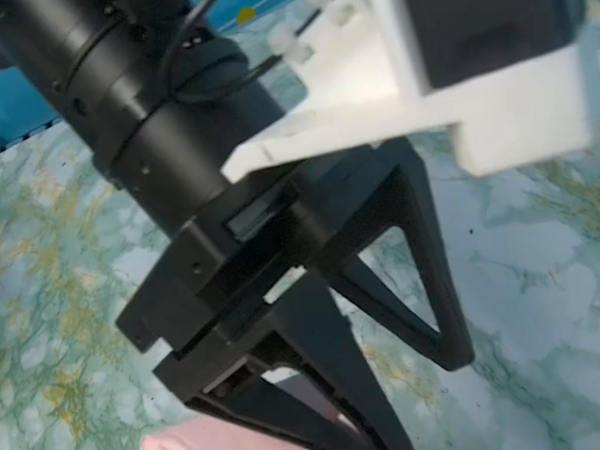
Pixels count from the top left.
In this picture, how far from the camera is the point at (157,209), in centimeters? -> 16.6 cm.
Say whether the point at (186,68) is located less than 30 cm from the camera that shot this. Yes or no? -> Yes.
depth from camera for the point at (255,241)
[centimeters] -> 15.3 cm.
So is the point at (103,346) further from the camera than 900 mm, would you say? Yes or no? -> No.
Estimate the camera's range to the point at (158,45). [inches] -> 6.4 in.
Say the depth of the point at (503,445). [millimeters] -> 277 mm.
